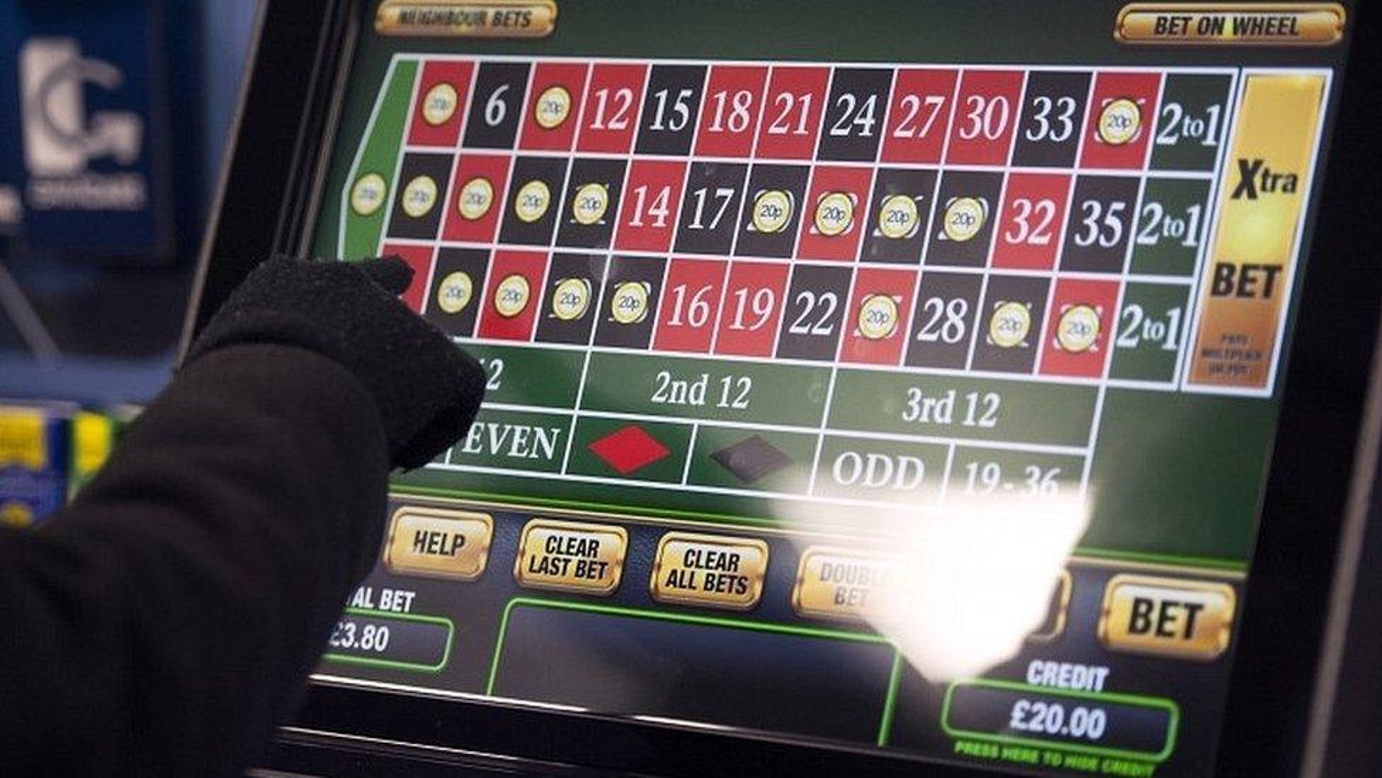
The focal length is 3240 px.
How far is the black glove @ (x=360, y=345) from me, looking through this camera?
145.1 cm
